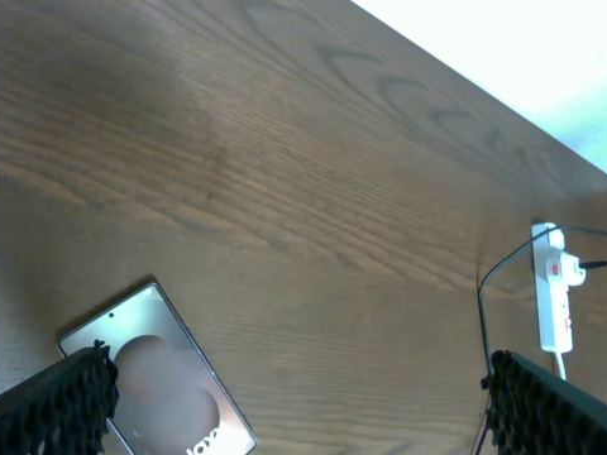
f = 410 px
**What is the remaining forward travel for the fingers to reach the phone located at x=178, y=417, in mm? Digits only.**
149

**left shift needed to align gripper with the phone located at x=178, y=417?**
yes

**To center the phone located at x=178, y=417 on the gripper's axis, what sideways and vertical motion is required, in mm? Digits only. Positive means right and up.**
(-102, -200)

